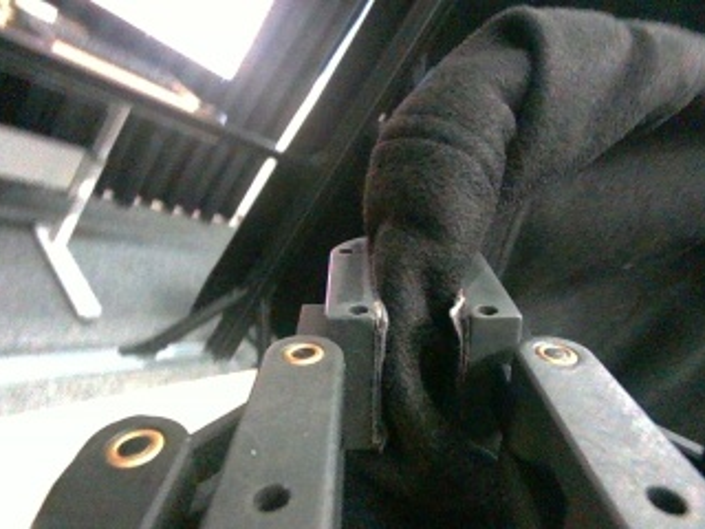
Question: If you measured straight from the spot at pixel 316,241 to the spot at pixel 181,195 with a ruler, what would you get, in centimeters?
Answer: 130.2 cm

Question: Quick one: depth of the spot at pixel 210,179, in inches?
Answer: 102.4 in

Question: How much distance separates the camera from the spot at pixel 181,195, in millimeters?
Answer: 2546 mm

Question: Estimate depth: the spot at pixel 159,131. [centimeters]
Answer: 223.2 cm

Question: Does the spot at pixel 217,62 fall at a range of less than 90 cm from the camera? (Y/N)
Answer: N

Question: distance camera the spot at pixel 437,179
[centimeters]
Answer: 9.2 cm

